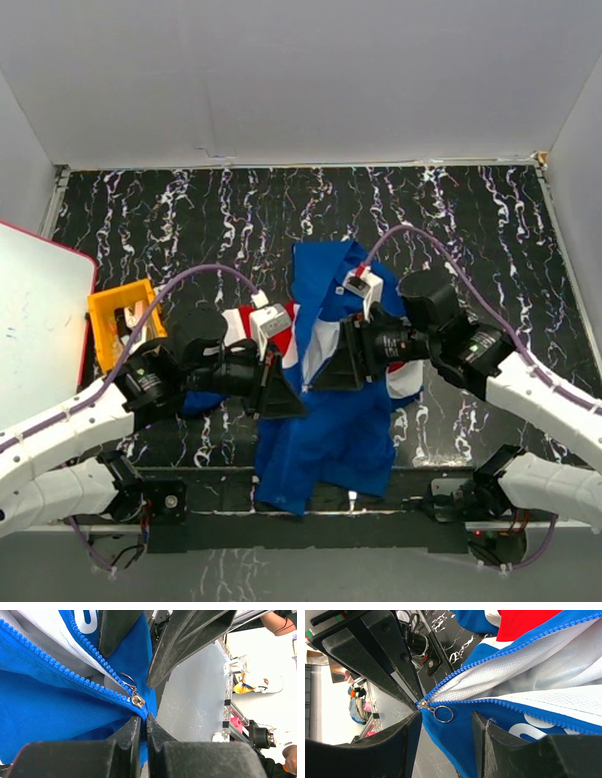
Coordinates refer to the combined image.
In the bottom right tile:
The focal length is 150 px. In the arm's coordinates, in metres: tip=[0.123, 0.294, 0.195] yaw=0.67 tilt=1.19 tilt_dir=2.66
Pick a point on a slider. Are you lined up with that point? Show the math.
Slider: pixel (423, 704)
Where the gripper would land if lowered straight down: (453, 713)
Gap right in the picture ~ -0.025 m
Gap up in the picture ~ 0.009 m
Picture right, in the arm's axes = (cos(yaw), sin(yaw)) = (cos(0.67), sin(0.67)) = (0.784, 0.621)
Picture up, in the arm's axes = (-sin(yaw), cos(yaw)) = (-0.621, 0.784)
Move = gap right * picture right + gap up * picture up = -0.025 * (0.784, 0.621) + 0.009 * (-0.621, 0.784) = (-0.025, -0.008) m
Goal = tip + move = (0.123, 0.294) + (-0.025, -0.008) = (0.098, 0.286) m
Distance to move = sqrt((-0.025)**2 + (-0.008)**2) = 0.026 m
Lined up (within 0.02 m)? 0.026 >= 0.02, so no
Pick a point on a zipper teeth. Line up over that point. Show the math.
Zipper teeth: pixel (516, 649)
Where the gripper would land if lowered straight down: (453, 713)
Gap right in the picture ~ 0.063 m
Gap up in the picture ~ 0.054 m
Picture right, in the arm's axes = (cos(yaw), sin(yaw)) = (cos(0.67), sin(0.67)) = (0.784, 0.621)
Picture up, in the arm's axes = (-sin(yaw), cos(yaw)) = (-0.621, 0.784)
Move = gap right * picture right + gap up * picture up = 0.063 * (0.784, 0.621) + 0.054 * (-0.621, 0.784) = (0.016, 0.081) m
Goal = tip + move = (0.123, 0.294) + (0.016, 0.081) = (0.139, 0.375) m
Distance to move = sqrt(0.016**2 + 0.081**2) = 0.083 m
Lined up before moving (within 0.02 m)? 0.083 >= 0.02, so no
